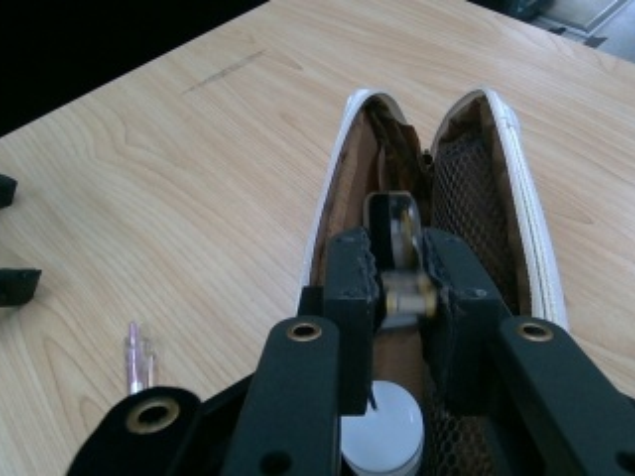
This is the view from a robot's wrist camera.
- Where in the image do you see the case, and how far from the camera (in cm)?
- <532, 229>, 13.7 centimetres
